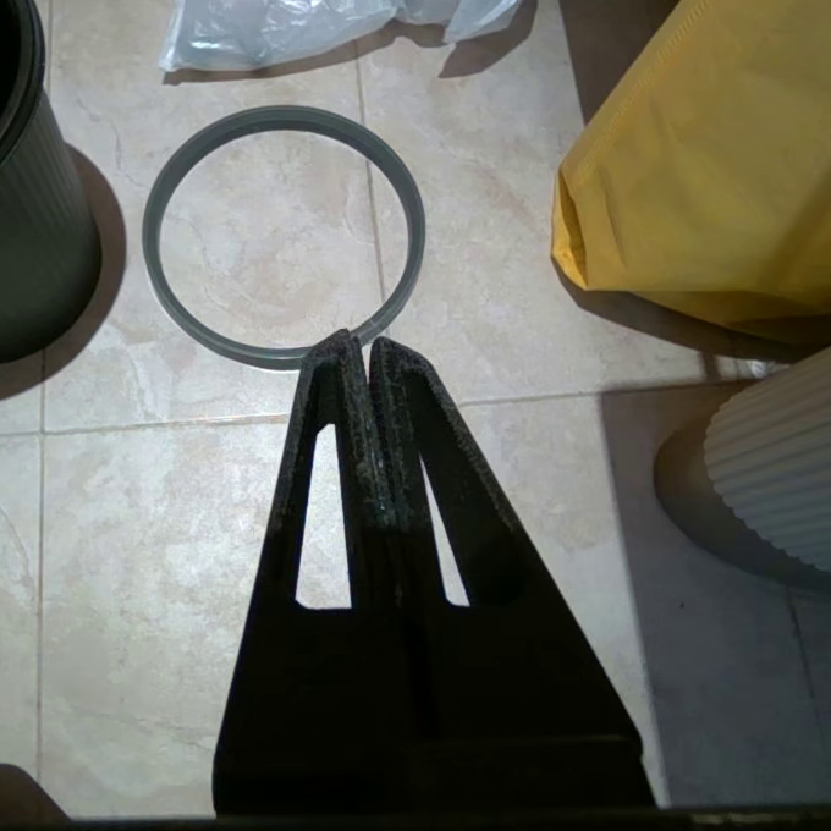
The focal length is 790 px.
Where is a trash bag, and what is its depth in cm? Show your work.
Pixel: (270, 4)
Edges: (175, 11), (513, 11)
Size in pixels = 513 − 175 = 338 px
True size ≈ 31.0 cm
Distance from the camera = focal length × true size ÷ size in pixels = 790 × 31.0 ÷ 338 = 72.5 cm
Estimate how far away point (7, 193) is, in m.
0.488
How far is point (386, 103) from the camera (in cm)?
76.0
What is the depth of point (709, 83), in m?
0.488
